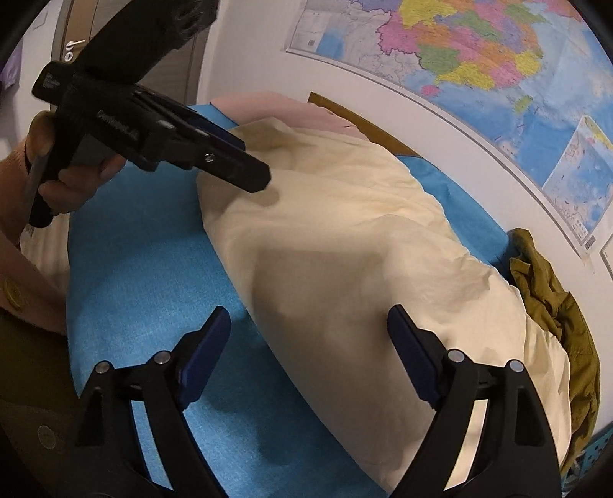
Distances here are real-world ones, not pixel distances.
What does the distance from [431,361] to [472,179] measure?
405mm

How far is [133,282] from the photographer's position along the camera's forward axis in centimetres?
14.3

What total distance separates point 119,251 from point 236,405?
0.506 feet

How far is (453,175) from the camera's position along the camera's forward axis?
0.367 m

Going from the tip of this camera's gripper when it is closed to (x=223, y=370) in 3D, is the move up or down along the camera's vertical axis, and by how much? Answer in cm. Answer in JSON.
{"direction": "down", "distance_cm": 4.0}

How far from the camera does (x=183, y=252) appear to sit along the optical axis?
0.175 m

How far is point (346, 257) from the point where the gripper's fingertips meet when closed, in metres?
0.042

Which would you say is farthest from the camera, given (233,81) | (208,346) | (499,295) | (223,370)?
(233,81)

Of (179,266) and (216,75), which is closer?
(179,266)

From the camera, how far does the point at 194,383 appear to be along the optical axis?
6.4 cm

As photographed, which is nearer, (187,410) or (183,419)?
(183,419)

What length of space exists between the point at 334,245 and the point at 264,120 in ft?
0.479

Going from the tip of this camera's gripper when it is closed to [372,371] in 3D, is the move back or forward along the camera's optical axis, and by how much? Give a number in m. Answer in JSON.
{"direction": "back", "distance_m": 0.029}

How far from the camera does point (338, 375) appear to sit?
0.104 metres

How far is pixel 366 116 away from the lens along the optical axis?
465mm

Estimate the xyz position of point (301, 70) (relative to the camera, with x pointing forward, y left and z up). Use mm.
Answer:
(548, 20, 513)

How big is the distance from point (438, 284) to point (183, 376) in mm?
161

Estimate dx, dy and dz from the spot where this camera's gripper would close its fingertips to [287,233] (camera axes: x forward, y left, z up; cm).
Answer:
(2.3, 1.4, 4.5)

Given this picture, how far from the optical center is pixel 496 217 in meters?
0.321

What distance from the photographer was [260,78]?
2.274ft

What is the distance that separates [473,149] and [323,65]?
0.435 metres

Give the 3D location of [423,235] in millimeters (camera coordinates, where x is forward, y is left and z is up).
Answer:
(186, -99, 10)

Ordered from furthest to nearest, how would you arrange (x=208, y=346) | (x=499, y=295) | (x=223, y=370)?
(x=499, y=295)
(x=223, y=370)
(x=208, y=346)

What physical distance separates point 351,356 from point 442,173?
401mm

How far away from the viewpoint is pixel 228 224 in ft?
0.499

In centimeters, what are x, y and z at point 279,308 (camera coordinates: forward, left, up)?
(12.5, 1.6, -3.3)

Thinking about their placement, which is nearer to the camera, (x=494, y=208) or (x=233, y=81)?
(x=494, y=208)
